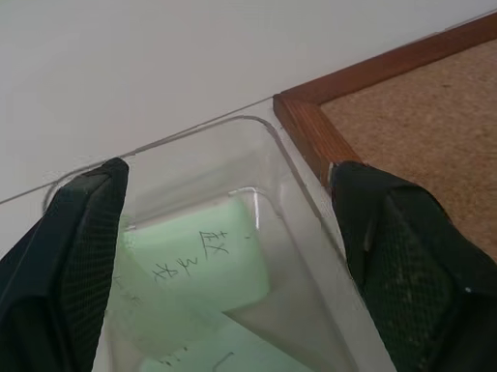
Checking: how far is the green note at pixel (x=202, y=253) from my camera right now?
0.158 metres.

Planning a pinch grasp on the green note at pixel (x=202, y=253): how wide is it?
0.046 metres.

